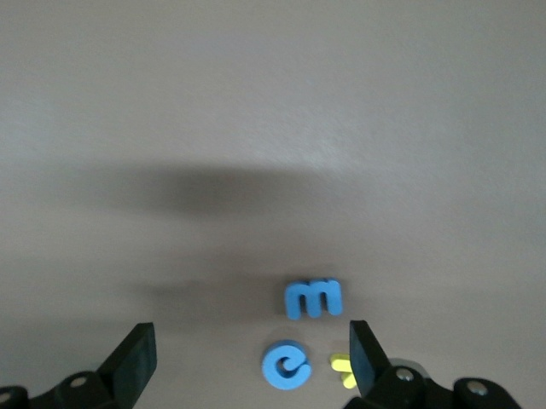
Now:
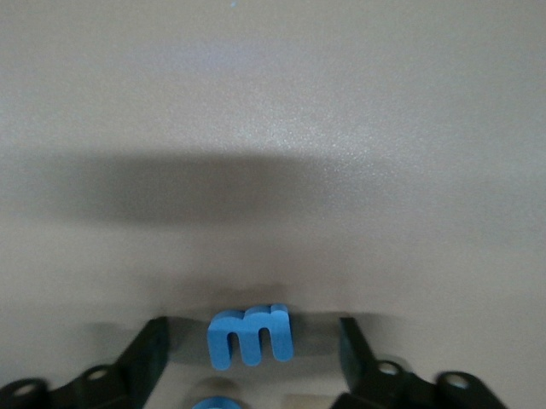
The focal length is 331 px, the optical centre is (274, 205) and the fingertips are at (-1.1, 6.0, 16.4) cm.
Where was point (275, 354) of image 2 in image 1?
[329, 310]
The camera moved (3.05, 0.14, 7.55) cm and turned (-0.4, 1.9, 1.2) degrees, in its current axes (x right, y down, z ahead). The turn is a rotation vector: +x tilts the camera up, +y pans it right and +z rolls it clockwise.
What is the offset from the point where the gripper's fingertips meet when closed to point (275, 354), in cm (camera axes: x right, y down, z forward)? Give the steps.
In image 1: (329, 310)
Lens distortion: small
With the camera's turn undone = (329, 310) rotated by (0.4, -1.9, -1.2) degrees = (320, 306)
Parallax in y = 306 − 354 = -48 px
Pixels from centre = 306 − 205 = 101 px
Depth = (focal length × move down − pixels from centre × move ahead) ÷ parallax = (331 × 0.14 − 101 × 7.55) ÷ (-48) = (46.34 − 762.55) ÷ (-48) = -716.21 ÷ (-48) = 14.9 cm
Right of the camera = (x − centre x) × depth ÷ focal length = (275 − 274) × 14.9 ÷ 331 = 0.0 cm
Down from the camera = (y − centre y) × depth ÷ focal length = (354 − 205) × 14.9 ÷ 331 = 6.7 cm
Offset = (right, down, depth) − fingertips = (0.0, 6.7, 14.9) − (-1.1, 6.0, 16.4) = (1.1, 0.7, -1.5) cm
Between the fingers? yes
